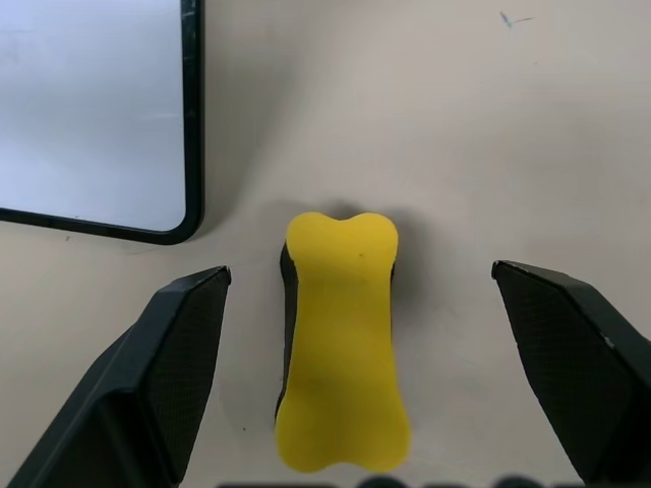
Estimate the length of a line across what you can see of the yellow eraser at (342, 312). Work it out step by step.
Physical size ≈ 6.6 cm
Endpoints: (342, 220), (342, 463)
Apparent size = 463 - 220 = 243 px
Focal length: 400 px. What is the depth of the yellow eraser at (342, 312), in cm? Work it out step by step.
Distance = focal length × physical size / apparent size = 400 × 6.6 / 243 = 10.9 cm
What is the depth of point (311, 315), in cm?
11.3
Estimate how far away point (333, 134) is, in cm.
13.6
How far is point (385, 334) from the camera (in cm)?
11.3
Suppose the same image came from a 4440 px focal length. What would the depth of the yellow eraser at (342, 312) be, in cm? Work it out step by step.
Distance = focal length × physical size / apparent size = 4440 × 6.6 / 243 = 120.6 cm
